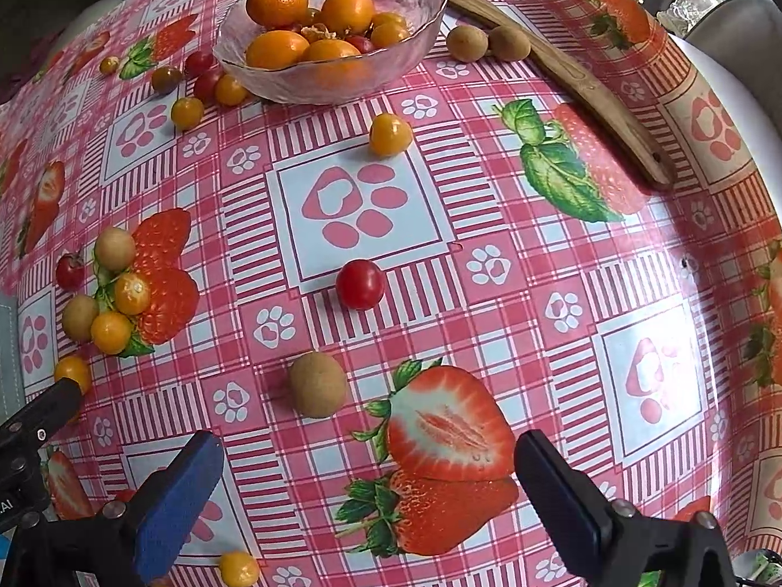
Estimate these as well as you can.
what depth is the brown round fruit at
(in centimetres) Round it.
13 cm
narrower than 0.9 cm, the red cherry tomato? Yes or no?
no
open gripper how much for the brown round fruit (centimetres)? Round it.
2 cm
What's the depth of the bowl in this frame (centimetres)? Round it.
12 cm
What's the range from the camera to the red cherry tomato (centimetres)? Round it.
13 cm
